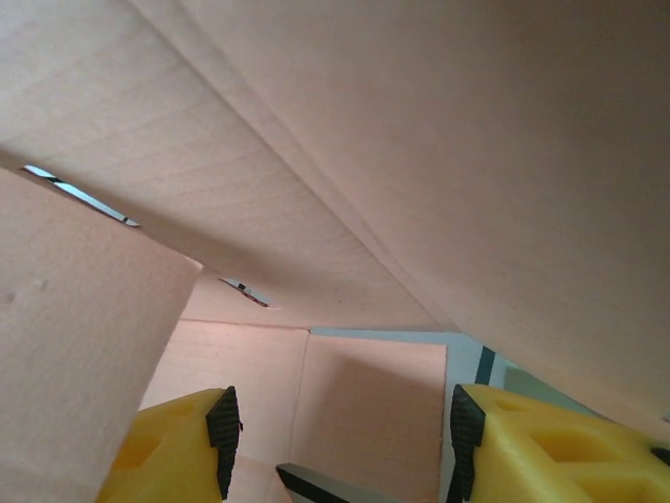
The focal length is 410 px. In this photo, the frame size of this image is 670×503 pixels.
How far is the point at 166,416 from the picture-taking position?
0.075m

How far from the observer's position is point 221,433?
0.269 feet

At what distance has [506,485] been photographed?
0.065m

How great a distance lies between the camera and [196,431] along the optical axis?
0.071 m

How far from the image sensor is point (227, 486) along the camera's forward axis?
0.087 meters

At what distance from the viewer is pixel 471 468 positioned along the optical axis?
81mm

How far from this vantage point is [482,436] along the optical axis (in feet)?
0.248

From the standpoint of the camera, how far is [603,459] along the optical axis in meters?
0.064

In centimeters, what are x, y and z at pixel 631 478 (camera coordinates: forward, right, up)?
(5.6, 4.1, -3.0)

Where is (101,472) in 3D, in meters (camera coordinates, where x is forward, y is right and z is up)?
(0.057, -0.033, -0.030)

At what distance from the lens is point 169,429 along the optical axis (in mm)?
70
